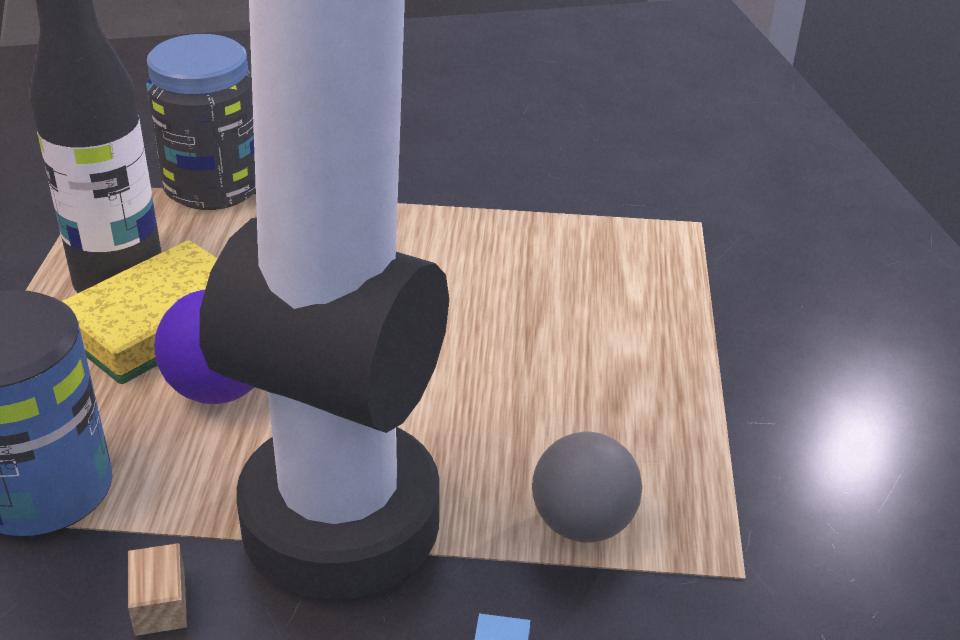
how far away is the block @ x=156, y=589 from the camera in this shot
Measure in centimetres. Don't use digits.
fifty-seven centimetres
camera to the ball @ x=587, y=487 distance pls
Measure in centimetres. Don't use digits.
fifty-nine centimetres
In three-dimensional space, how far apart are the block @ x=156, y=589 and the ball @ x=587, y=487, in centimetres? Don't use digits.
twenty-one centimetres
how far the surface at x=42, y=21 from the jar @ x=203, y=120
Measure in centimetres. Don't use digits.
fifteen centimetres
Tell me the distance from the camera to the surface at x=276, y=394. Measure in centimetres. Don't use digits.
fifty-five centimetres
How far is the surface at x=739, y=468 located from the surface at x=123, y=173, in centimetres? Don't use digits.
forty centimetres
